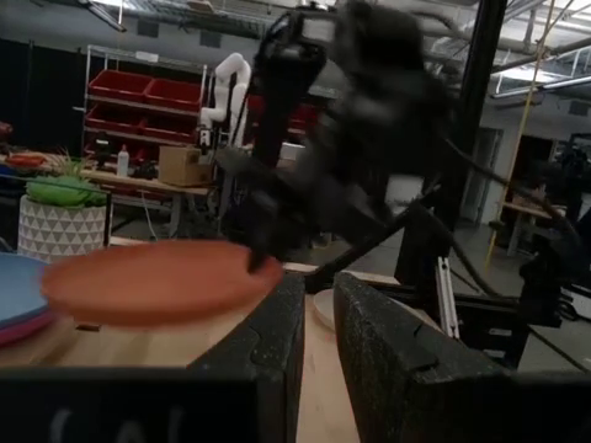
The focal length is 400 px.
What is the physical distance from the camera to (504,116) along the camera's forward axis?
15.445 ft

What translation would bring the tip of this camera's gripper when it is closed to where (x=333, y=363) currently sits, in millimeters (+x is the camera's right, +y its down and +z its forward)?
(40, 162, 399)

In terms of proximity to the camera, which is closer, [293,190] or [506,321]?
[293,190]

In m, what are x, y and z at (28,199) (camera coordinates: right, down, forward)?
(-0.390, -0.031, 0.572)

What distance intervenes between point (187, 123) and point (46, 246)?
3050mm

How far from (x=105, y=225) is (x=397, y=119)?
1.625 ft

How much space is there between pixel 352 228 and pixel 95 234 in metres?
0.428

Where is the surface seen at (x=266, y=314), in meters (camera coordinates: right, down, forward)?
(-0.006, 0.018, 0.079)

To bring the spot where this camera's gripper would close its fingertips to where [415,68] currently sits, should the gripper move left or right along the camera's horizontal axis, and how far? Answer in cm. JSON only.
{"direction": "right", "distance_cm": 9.6}

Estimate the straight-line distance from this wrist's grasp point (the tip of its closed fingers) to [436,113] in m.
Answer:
0.232

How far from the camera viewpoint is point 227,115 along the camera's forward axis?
2.531m

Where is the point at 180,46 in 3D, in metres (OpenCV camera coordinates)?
(-1.315, -2.001, 4.523)

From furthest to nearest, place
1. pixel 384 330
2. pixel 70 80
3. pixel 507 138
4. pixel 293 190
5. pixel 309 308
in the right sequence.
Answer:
pixel 507 138 > pixel 70 80 > pixel 309 308 > pixel 293 190 > pixel 384 330

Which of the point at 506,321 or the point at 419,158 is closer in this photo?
the point at 419,158

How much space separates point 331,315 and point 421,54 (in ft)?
1.350

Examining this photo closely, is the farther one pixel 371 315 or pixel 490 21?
pixel 490 21

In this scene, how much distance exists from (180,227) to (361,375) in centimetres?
286.8

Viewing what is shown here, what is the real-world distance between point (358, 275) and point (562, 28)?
15.593 feet

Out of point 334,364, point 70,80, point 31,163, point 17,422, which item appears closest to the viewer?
point 17,422

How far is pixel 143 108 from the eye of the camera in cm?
339.1

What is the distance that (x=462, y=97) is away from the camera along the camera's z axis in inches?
27.77

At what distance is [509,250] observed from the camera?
437.6 centimetres

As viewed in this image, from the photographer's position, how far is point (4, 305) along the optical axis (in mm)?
448

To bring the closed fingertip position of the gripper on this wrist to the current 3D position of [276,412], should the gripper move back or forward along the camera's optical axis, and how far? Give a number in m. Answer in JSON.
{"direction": "back", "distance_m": 0.063}

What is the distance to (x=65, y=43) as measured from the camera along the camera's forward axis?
4.196 meters

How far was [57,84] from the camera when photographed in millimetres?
3489

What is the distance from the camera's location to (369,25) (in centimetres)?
32.8
